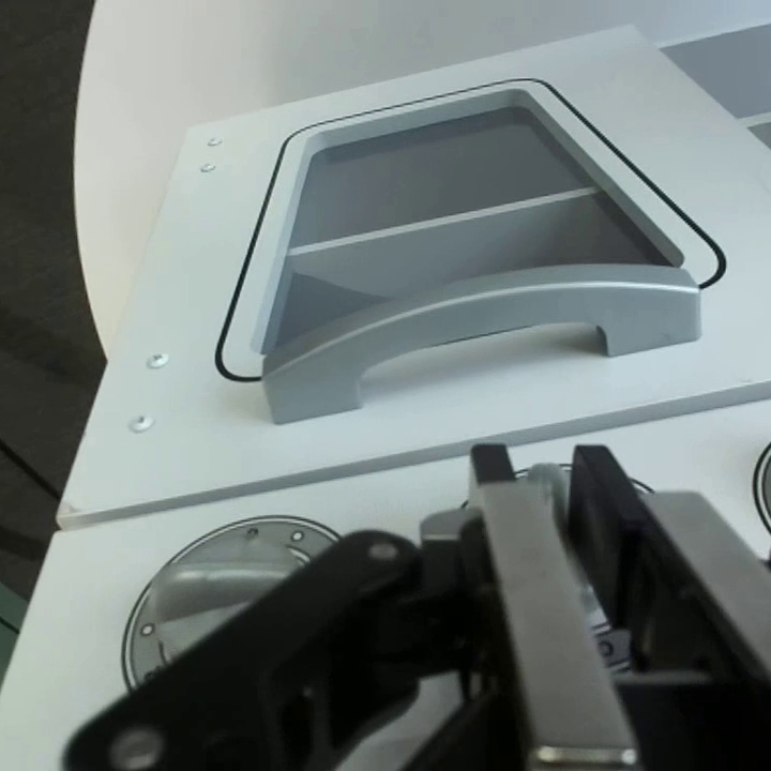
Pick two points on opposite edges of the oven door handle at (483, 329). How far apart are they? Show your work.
Physical size ≈ 11.9 cm
Opposite edges: (264, 374), (696, 286)
Apparent size = sqrt((696 - 264)^2 + (374 - 286)^2) = 441 px
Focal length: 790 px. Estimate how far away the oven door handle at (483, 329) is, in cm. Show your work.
Depth = focal length * physical size / apparent size = 790 * 11.9 / 441 = 21.3 cm
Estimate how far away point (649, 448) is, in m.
0.20
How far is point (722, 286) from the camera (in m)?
0.24
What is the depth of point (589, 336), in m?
0.23
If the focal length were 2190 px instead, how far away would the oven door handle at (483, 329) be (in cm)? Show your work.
Depth = focal length * physical size / apparent size = 2190 * 11.9 / 441 = 59.1 cm
